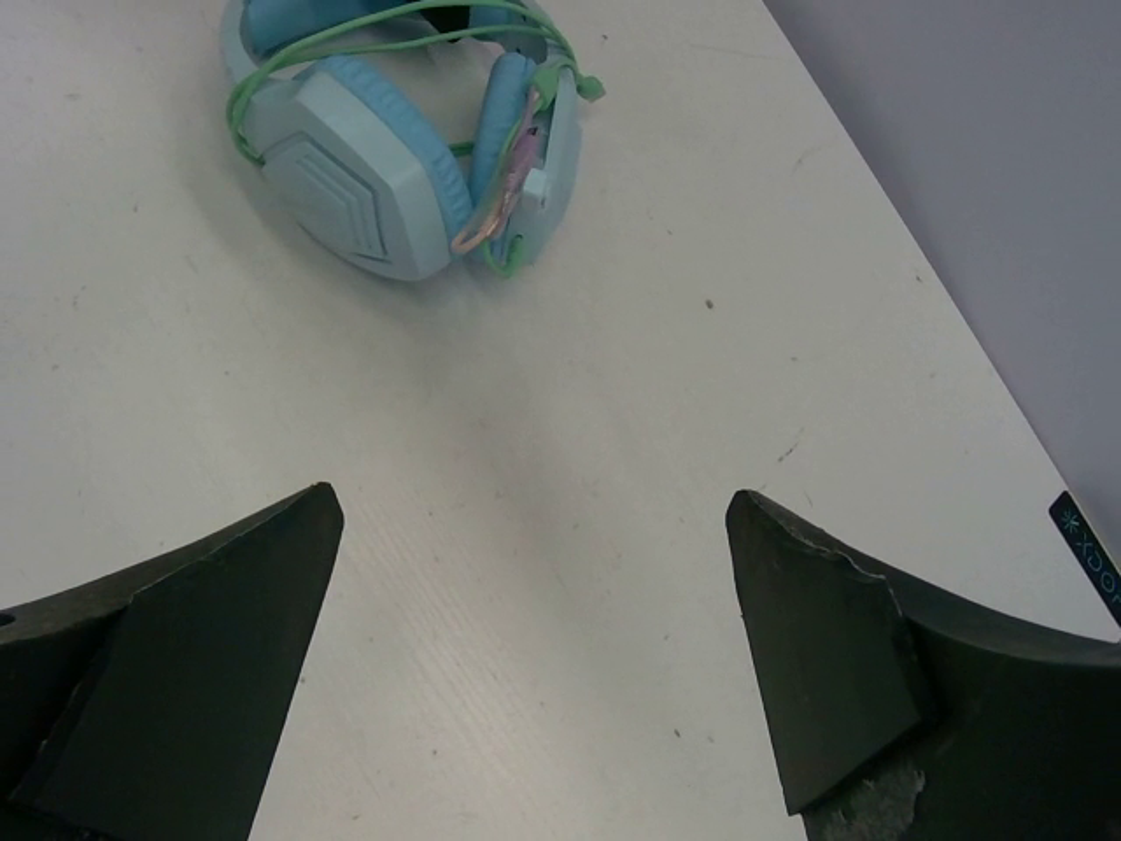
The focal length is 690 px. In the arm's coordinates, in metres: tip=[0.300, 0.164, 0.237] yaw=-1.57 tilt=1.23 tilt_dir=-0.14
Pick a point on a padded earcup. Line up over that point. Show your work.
Padded earcup: at (359, 77)
Spot straight below the gripper: (387, 589)
Gap right in the picture ≈ -0.045 m
Gap up in the picture ≈ 0.205 m
Picture right, in the arm's axes = (cos(yaw), sin(yaw)) = (cos(-1.57), sin(-1.57)) = (0.001, -1.000)
Picture up, in the arm's axes = (-sin(yaw), cos(yaw)) = (1.000, 0.001)
Move = gap right × picture right + gap up × picture up = -0.045 × (0.001, -1.000) + 0.205 × (1.000, 0.001) = (0.205, 0.045) m
Target = tip + move = (0.300, 0.164) + (0.205, 0.045) = (0.505, 0.209) m
Length of the move = √(0.205² + 0.045²) = 0.210 m
Lined up before the move (within 0.02 m)? 0.210 ≥ 0.02, so no
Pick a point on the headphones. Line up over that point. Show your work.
Headphones: at (356, 162)
Spot straight below the gripper: (387, 589)
Gap right in the picture ≈ -0.042 m
Gap up in the picture ≈ 0.168 m
Picture right, in the arm's axes = (cos(yaw), sin(yaw)) = (cos(-1.57), sin(-1.57)) = (0.001, -1.000)
Picture up, in the arm's axes = (-sin(yaw), cos(yaw)) = (1.000, 0.001)
Move = gap right × picture right + gap up × picture up = -0.042 × (0.001, -1.000) + 0.168 × (1.000, 0.001) = (0.168, 0.042) m
Target = tip + move = (0.300, 0.164) + (0.168, 0.042) = (0.468, 0.206) m
Length of the move = √(0.168² + 0.042²) = 0.173 m
Lined up before the move (within 0.02 m)? 0.173 ≥ 0.02, so no
